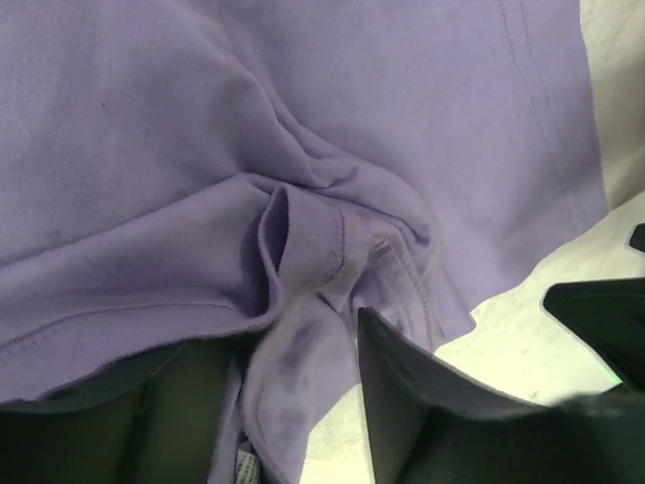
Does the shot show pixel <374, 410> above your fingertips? no
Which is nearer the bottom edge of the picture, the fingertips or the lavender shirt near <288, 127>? the fingertips
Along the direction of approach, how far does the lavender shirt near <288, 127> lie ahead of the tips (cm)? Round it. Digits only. 4
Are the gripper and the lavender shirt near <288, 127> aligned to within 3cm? no
